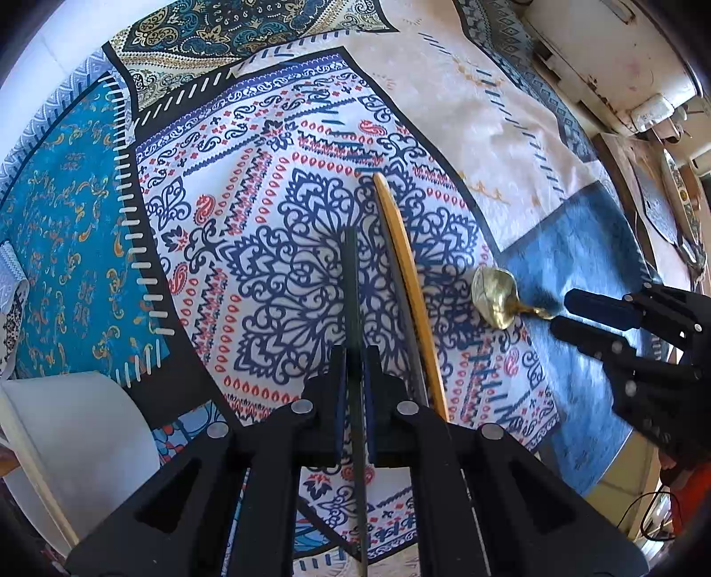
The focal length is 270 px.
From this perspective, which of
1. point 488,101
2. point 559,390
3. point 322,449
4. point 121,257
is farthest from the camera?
point 488,101

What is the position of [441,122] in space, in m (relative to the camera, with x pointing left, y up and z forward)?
(-0.058, 0.112, 0.156)

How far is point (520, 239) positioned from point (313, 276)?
132mm

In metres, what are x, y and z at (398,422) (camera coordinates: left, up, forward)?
(-0.013, -0.041, 0.074)

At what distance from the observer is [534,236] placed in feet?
0.511

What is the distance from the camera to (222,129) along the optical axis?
0.438ft

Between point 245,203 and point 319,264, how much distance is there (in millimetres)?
52

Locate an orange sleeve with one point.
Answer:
(687, 493)

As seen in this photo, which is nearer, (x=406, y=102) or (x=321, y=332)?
(x=321, y=332)

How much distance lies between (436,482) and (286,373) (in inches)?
3.58

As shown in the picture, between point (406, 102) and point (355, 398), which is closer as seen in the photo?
point (355, 398)

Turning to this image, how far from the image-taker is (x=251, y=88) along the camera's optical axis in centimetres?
13.9

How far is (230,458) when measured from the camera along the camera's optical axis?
5.8 cm

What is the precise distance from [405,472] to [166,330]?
5.91 inches

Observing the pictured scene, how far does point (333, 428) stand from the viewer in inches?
2.89

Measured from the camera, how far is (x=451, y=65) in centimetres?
16.8

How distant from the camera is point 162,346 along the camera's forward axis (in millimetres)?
115

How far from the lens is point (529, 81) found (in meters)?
0.194
